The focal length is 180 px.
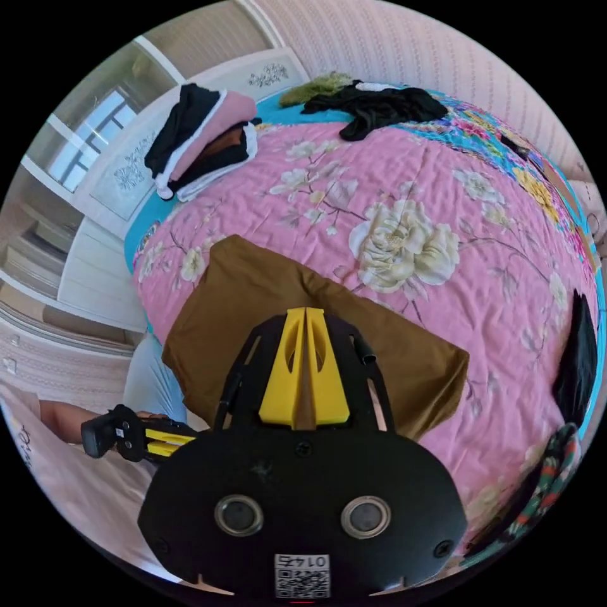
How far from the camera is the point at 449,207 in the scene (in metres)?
0.189

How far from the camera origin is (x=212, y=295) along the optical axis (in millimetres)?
258

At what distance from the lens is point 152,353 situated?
33.6 centimetres

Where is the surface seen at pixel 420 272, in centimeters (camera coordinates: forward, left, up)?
(19.1, -14.3, 4.7)

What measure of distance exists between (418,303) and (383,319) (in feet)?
0.191

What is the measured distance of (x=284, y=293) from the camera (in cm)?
22.0

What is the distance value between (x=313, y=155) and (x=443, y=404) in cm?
47.5

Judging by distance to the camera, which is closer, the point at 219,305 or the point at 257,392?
the point at 257,392

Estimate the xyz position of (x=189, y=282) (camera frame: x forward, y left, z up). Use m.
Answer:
(0.300, 0.226, 0.054)

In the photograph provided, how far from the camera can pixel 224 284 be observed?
10.09 inches

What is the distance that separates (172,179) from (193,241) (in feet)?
0.665

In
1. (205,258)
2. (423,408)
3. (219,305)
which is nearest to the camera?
(423,408)

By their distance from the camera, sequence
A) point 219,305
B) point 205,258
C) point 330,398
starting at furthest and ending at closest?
point 205,258
point 219,305
point 330,398

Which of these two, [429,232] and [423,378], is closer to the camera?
[423,378]

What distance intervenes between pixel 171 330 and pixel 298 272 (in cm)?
25.6

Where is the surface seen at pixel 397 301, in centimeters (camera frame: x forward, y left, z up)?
(19.1, -10.7, 1.1)

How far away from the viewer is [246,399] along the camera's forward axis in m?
0.063

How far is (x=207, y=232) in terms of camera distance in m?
0.316

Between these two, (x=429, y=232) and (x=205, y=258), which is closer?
(x=429, y=232)

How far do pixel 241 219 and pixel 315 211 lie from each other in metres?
0.144

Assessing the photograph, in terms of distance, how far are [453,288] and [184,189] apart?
0.643m

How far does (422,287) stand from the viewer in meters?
0.186

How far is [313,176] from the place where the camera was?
0.933 feet
